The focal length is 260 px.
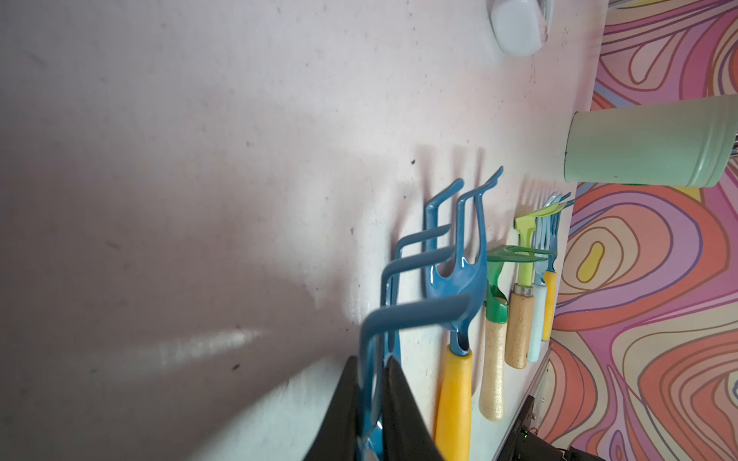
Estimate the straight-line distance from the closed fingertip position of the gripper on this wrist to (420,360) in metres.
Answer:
0.084

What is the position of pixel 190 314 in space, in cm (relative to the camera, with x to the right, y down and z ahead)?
(-4.7, 2.2, 6.8)

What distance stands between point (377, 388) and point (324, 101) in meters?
0.091

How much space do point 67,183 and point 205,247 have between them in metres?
0.027

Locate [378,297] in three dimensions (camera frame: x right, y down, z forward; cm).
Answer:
(0.4, 3.1, 12.2)

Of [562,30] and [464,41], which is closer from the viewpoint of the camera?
[464,41]

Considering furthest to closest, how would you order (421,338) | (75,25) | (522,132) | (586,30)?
(586,30) → (522,132) → (421,338) → (75,25)

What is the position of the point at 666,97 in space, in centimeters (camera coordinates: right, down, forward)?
(57.2, -23.4, 49.4)

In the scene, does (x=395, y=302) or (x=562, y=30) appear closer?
(x=395, y=302)

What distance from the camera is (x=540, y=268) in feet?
1.162

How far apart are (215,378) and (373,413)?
4.9cm

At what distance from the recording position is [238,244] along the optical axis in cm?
7.3

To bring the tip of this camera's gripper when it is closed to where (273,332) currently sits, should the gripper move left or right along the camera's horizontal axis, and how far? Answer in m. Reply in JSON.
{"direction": "left", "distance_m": 0.032}

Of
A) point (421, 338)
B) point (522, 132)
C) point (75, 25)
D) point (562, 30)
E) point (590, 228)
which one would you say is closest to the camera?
point (75, 25)

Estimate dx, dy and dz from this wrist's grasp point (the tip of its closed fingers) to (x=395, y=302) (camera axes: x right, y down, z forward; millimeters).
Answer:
(13, -16, 30)

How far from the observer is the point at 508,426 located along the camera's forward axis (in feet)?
1.337

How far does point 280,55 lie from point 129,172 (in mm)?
46

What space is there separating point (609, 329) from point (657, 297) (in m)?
0.110

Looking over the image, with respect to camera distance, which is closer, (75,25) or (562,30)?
(75,25)

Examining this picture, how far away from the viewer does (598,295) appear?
58.6cm

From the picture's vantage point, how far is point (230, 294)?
7.4cm

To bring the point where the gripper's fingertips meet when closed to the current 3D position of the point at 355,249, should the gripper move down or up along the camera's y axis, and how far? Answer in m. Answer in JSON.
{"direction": "up", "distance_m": 0.042}

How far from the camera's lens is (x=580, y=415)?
2.053ft

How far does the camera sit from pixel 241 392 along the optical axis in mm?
82

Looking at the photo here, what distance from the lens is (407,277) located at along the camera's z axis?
0.448ft

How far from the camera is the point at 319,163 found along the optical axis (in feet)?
0.280
